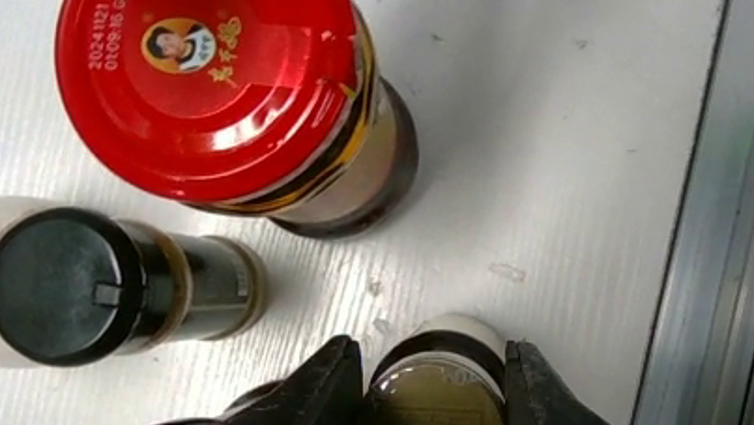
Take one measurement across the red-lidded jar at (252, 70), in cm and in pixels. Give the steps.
Real size ≈ 6.3 cm
Edge pixels: (92, 151), (360, 17)
Apparent size = √((360 − 92)² + (151 − 17)²) = 300 px
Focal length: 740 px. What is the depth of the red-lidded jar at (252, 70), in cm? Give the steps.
Distance = focal length × real size / apparent size = 740 × 6.3 / 300 = 15.5 cm
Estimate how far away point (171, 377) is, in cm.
28.8
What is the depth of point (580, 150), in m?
0.283
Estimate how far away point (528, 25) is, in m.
0.285
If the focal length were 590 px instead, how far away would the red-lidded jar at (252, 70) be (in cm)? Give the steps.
Distance = focal length × real size / apparent size = 590 × 6.3 / 300 = 12.4 cm
